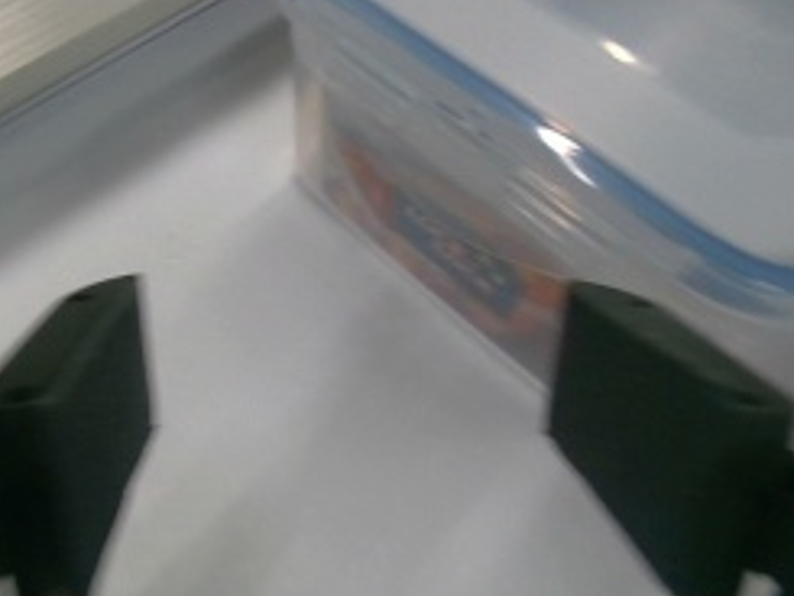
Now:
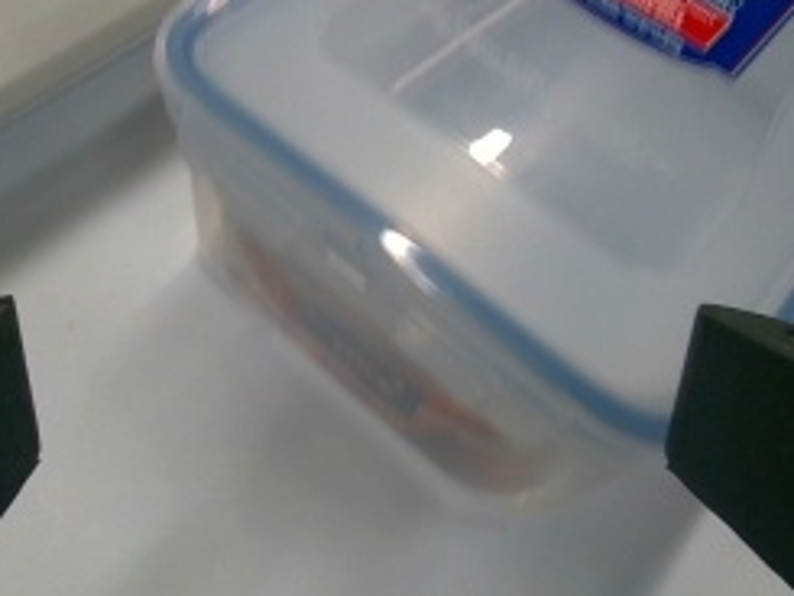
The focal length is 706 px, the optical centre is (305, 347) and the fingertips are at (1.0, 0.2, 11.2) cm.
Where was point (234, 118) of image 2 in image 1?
out of view
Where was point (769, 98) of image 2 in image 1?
out of view
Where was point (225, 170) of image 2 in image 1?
[336, 56]
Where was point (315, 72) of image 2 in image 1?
out of view
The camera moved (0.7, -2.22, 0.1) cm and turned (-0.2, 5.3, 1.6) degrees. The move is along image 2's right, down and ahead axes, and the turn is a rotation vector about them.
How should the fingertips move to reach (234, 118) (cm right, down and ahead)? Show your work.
In image 1: out of view, so can't triangulate
Estimated depth ≈ 12.3 cm
Right of the camera = (x - centre x) · depth / focal length = (234 - 305) · 12.3 / 706 = -1.2 cm
Down from the camera = (y - centre y) · depth / focal length = (118 - 347) · 12.3 / 706 = -4.0 cm
From the fingertips = (right, down, depth) - fingertips = (-1.2, -4.0, 12.3) - (1.0, 0.2, 11.2) = (-2.2, -4.2, 1.1) cm
Is that point where the fingertips would close? no
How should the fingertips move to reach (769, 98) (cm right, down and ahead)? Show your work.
In image 1: out of view, so can't triangulate
Estimated depth ≈ 13.8 cm
Right of the camera = (x - centre x) · depth / focal length = (769 - 305) · 13.8 / 706 = 9.1 cm
Down from the camera = (y - centre y) · depth / focal length = (98 - 347) · 13.8 / 706 = -4.9 cm
From the fingertips = (right, down, depth) - fingertips = (9.1, -4.9, 13.8) - (1.0, 0.2, 11.2) = (8.1, -5.1, 2.6) cm
Is that point where the fingertips would close? no
